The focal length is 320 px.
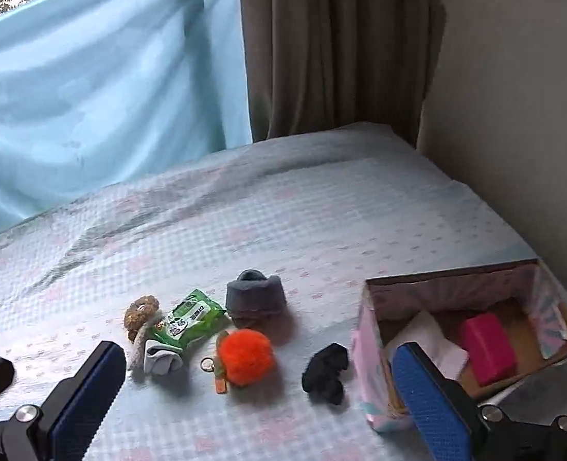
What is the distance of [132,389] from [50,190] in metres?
0.819

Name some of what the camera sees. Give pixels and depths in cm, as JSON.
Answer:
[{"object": "orange pompom keychain", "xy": [246, 356], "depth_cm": 35.6}, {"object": "grey fuzzy roll", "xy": [254, 297], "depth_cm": 40.6}, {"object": "pale grey sock", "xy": [161, 361], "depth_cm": 36.3}, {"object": "white folded cloth", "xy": [430, 340], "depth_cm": 37.8}, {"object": "cardboard box", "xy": [374, 352], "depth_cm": 32.2}, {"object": "green wipes packet", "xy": [187, 318], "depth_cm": 43.1}]

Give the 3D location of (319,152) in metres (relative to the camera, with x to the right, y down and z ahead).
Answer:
(0.088, -0.188, 0.737)

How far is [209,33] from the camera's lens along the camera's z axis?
2.556 ft

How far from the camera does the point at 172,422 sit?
0.334m

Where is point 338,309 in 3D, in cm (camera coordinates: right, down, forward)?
(8.4, 11.7, 45.9)

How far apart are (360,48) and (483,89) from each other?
375 millimetres

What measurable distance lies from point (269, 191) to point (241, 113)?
0.425 m

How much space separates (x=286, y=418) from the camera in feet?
1.123

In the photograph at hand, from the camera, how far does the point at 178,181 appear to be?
2.155ft

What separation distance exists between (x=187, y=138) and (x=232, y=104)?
18.3 cm

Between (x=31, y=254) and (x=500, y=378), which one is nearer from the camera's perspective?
(x=500, y=378)

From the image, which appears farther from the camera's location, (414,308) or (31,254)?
(31,254)

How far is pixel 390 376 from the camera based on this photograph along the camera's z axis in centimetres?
28.2

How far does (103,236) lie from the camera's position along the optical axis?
583 millimetres

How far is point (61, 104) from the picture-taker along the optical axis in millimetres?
709

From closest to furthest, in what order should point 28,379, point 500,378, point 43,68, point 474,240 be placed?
point 500,378
point 28,379
point 474,240
point 43,68

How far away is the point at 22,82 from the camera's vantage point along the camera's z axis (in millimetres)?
602
